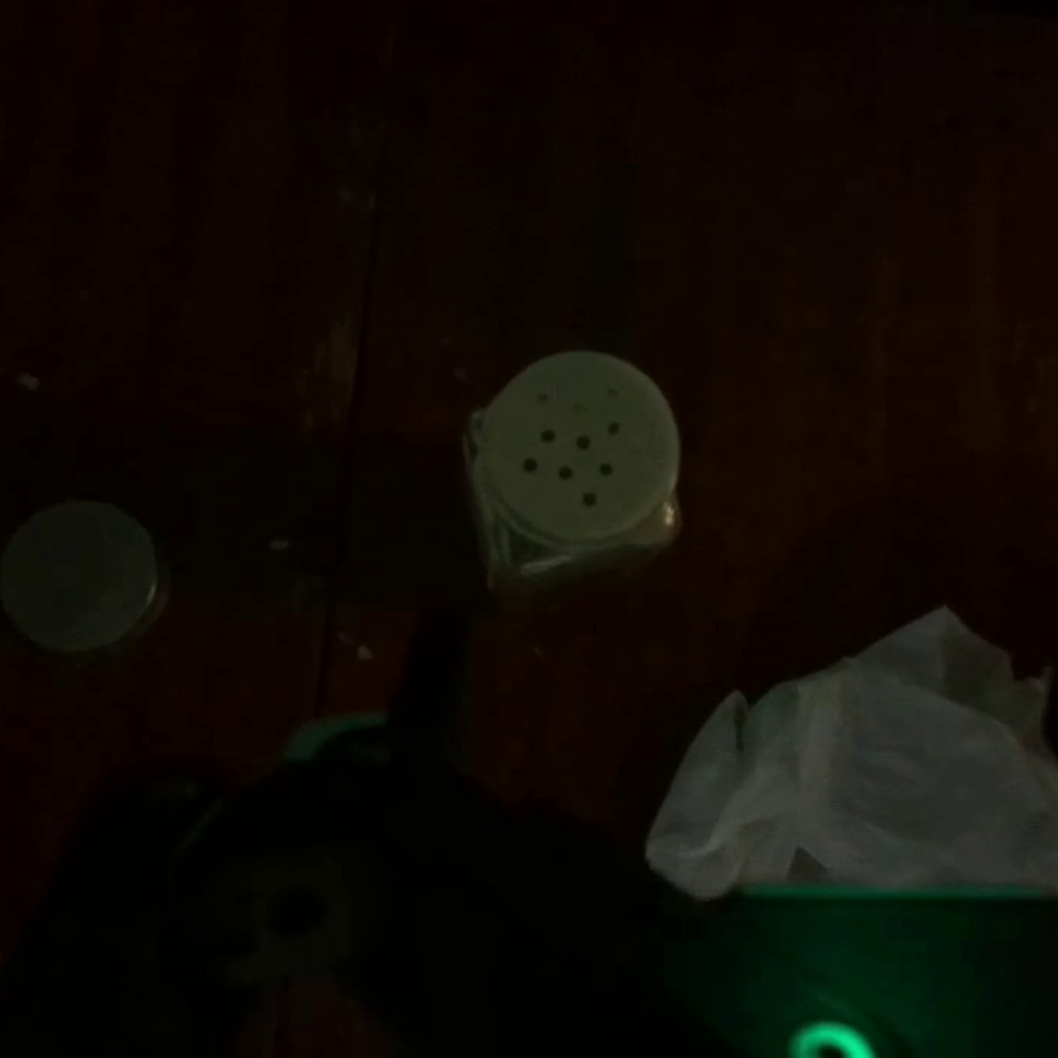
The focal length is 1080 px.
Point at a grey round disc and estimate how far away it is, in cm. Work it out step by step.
Position in the image: (78, 578)
Opposite edges: (3, 607), (155, 547)
Size in pixels = sqrt((155 - 3)^2 + (607 - 547)^2) = 163 px
True size ≈ 4.4 cm
Distance from the camera = focal length * true size / size in pixels = 1080 * 4.4 / 163 = 29.2 cm
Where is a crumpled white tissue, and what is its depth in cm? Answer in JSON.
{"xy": [900, 764], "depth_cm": 31.2}
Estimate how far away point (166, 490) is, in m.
0.318
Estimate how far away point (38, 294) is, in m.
0.325
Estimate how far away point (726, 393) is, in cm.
33.6
